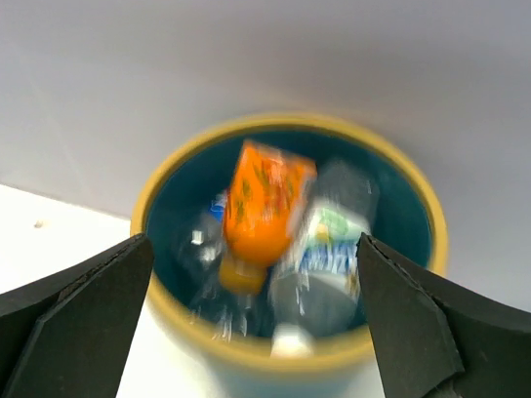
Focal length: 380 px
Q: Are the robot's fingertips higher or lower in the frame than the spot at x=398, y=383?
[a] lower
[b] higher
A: b
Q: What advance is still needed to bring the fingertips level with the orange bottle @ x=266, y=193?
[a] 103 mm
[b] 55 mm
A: a
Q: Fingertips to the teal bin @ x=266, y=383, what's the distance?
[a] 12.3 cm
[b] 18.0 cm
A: a
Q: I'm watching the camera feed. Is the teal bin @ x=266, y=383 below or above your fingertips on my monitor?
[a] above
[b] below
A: b
